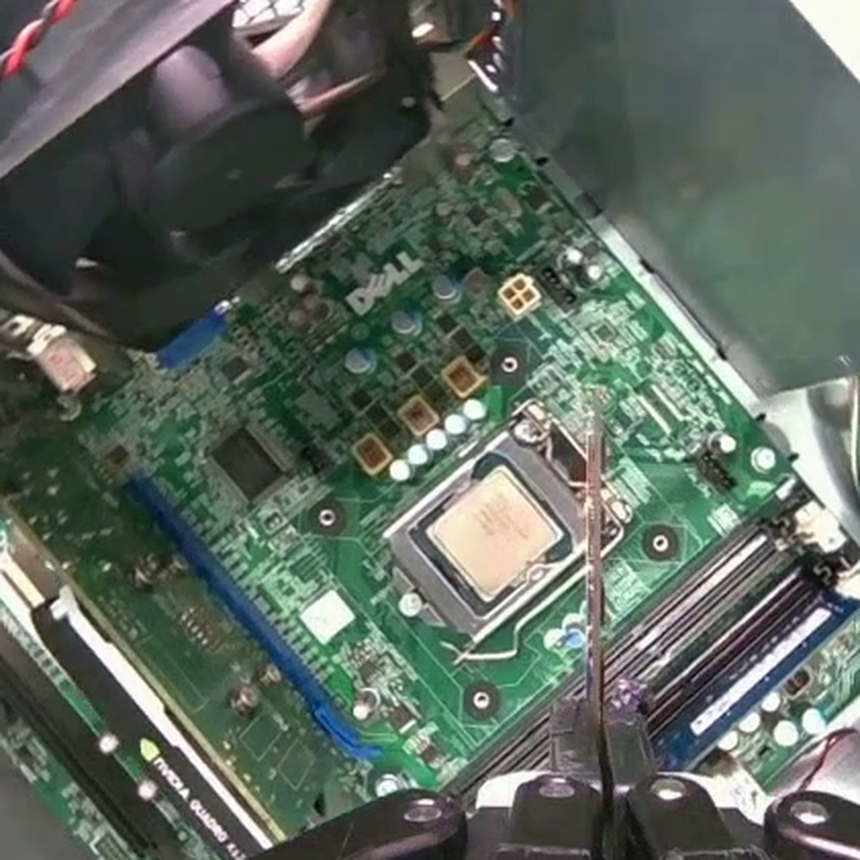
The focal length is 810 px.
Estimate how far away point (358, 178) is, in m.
0.208
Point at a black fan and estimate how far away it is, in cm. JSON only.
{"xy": [188, 144], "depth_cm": 14.5}
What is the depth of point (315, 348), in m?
0.258
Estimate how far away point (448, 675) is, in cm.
25.4
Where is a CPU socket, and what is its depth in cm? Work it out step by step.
Pixel: (489, 542)
Edge pixels: (424, 601), (584, 460)
Size in pixels = sqrt((584 - 424)^2 + (601 - 460)^2) = 213 px
Physical size ≈ 6.6 cm
Depth = focal length * physical size / size in pixels = 810 * 6.6 / 213 = 25.1 cm
